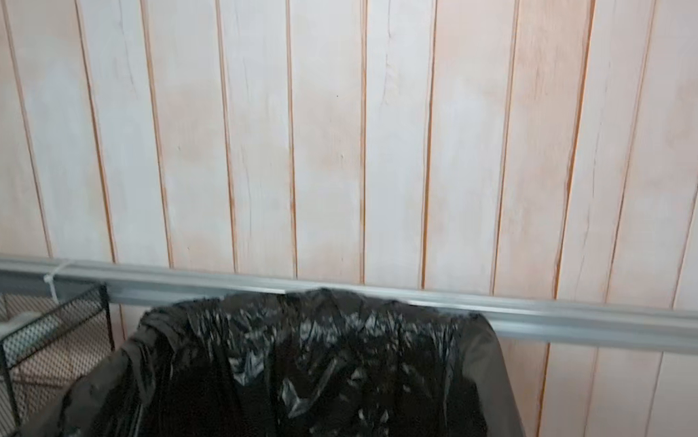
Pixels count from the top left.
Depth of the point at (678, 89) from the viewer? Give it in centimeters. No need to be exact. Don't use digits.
Thirty-six centimetres.
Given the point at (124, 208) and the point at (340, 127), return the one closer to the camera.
The point at (340, 127).
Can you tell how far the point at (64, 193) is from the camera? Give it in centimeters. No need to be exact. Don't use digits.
Fifty-five centimetres.
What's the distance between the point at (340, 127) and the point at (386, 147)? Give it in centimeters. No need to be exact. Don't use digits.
Five centimetres.
